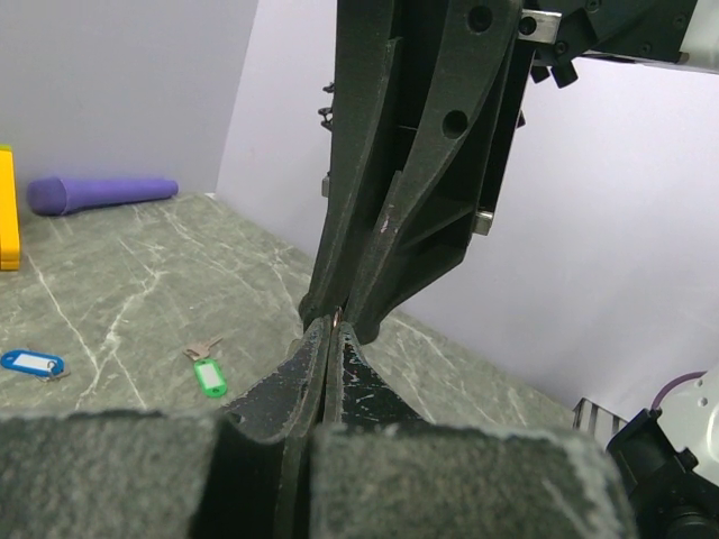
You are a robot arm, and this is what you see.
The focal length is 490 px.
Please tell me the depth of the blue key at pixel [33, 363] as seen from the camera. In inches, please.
15.9 inches or so.

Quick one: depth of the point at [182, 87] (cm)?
The depth is 73.8 centimeters.

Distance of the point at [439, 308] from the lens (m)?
0.745 meters from the camera.

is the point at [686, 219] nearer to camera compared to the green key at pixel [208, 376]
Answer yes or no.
No.

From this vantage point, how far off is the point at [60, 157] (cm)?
Somewhere near 63.1 centimeters.

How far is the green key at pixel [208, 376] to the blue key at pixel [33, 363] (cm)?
Approximately 14.6 centimeters.

